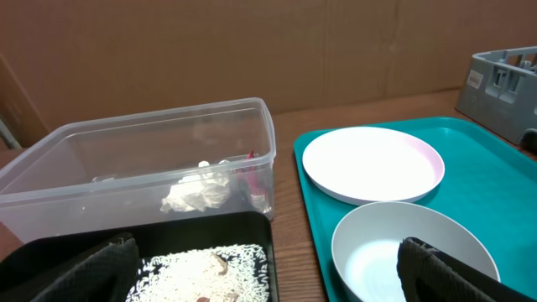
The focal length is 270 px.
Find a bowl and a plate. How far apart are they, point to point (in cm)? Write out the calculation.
Bowl: at (372, 231), depth ~ 27.2 cm
Plate: at (370, 164), depth ~ 39.9 cm
Offset across the image ~ 7.6 cm
Depth offset = 39.9 - 27.2 = 12.7 cm
Total distance = sqrt(offset across the image**2 + depth offset**2) = sqrt(7.6**2 + 12.7**2) = 14.8 cm
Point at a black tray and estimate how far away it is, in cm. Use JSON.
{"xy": [178, 236], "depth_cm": 28.8}
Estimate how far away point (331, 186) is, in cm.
36.4
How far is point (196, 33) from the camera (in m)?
0.522
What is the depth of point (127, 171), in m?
0.455
